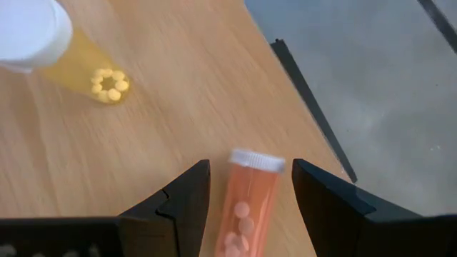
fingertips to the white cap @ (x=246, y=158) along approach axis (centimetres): 0.9
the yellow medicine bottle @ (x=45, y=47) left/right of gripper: left
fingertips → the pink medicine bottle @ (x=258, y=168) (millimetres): 6
